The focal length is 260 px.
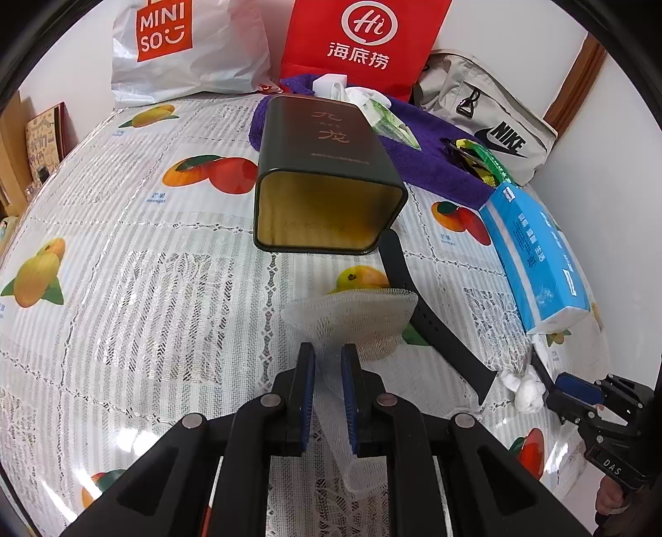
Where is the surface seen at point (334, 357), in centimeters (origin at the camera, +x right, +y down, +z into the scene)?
(0.4, 3.7, 13.1)

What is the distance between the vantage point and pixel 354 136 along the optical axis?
0.450 ft

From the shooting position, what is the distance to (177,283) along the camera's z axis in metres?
0.13

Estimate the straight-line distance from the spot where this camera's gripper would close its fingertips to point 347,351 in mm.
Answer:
22

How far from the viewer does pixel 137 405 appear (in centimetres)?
8.9

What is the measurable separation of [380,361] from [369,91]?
1.084 feet

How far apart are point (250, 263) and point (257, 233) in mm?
19

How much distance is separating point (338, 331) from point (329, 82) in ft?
0.92

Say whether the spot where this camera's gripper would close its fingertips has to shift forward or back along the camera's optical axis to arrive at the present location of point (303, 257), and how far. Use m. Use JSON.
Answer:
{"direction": "forward", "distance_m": 0.030}

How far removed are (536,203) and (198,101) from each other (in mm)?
454

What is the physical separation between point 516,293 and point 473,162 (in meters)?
0.19

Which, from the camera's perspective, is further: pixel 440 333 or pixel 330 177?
pixel 440 333

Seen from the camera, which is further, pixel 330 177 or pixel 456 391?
pixel 456 391

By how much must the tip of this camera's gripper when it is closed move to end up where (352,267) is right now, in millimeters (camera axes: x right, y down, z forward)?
(17, -47, 36)

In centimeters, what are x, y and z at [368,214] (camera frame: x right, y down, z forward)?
(2.4, -4.1, 13.9)

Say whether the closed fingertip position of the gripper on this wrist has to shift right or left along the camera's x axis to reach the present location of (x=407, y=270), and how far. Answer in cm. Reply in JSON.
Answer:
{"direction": "right", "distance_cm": 5.2}

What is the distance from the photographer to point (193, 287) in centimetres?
13.0

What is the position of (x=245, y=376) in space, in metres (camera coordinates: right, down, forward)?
(-0.040, 0.043, 0.114)

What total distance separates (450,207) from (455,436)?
246 millimetres

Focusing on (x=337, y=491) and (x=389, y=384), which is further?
(x=389, y=384)

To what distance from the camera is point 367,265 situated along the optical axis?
0.17 meters

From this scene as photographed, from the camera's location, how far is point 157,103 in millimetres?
233

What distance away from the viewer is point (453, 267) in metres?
0.20

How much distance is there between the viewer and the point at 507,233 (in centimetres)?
21.4

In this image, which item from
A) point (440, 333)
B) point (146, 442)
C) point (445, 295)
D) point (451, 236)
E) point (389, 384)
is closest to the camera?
point (146, 442)

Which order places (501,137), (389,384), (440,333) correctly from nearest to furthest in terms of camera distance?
1. (389,384)
2. (440,333)
3. (501,137)

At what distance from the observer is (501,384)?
0.15 m
